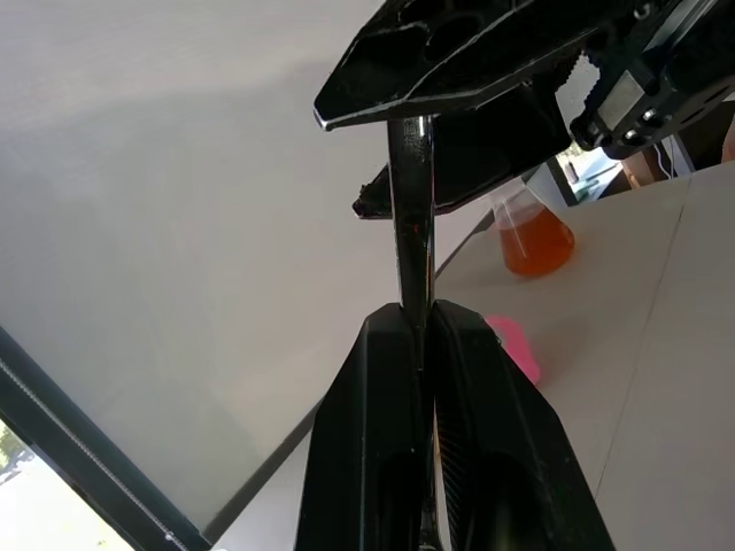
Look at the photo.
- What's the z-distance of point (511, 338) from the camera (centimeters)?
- ~44.9 cm
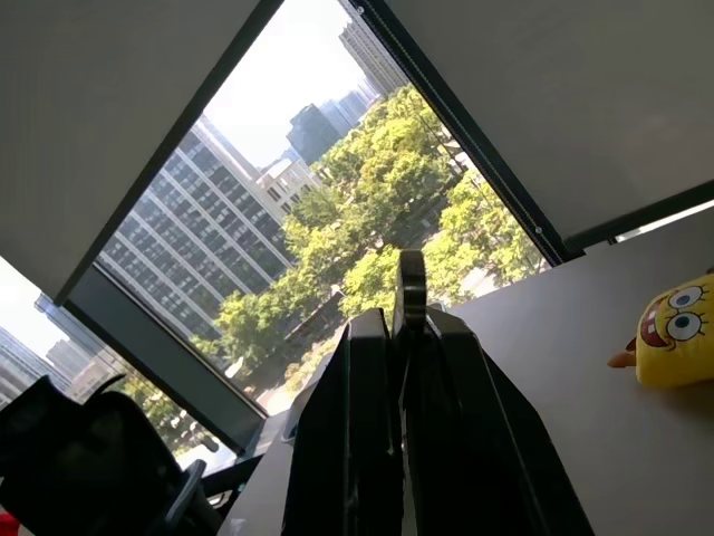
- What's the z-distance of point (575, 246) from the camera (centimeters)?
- ~71.3 cm
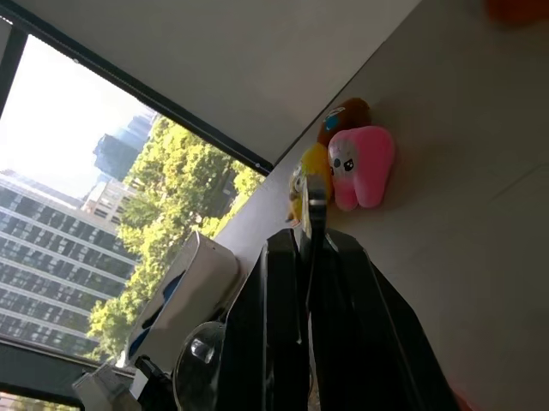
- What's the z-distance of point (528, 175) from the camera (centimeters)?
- ~25.0 cm
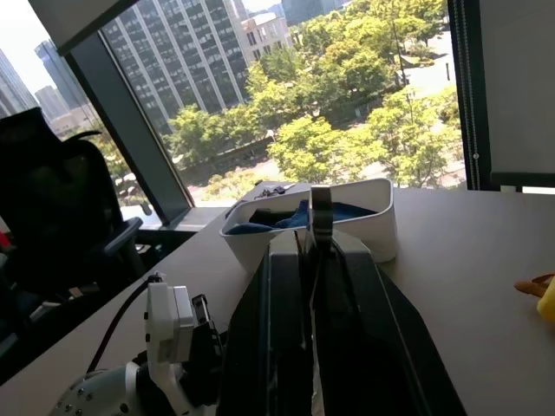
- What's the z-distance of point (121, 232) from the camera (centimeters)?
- ~103.4 cm
